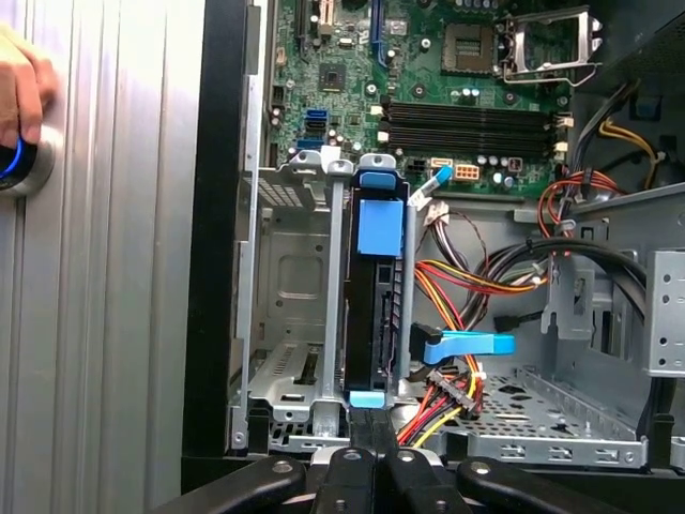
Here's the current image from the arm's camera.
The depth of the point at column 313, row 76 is 343 mm.
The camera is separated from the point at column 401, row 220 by 205 mm.
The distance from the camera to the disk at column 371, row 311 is 208 mm.
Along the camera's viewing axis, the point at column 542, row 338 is 359 mm out.
